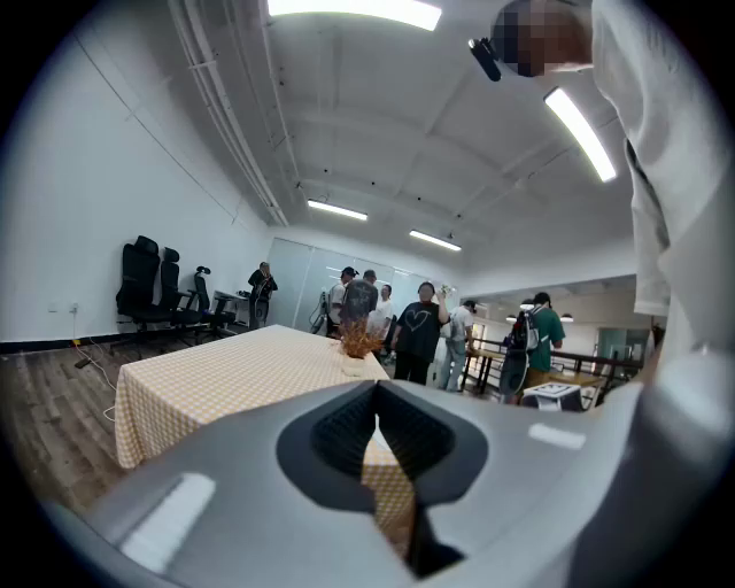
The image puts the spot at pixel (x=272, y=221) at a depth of 3.9 meters.
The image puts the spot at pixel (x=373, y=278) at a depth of 2.4 meters.
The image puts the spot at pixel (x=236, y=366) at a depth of 0.5 meters.
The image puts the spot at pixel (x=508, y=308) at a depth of 5.0 meters.
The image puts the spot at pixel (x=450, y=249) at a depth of 4.8 meters.
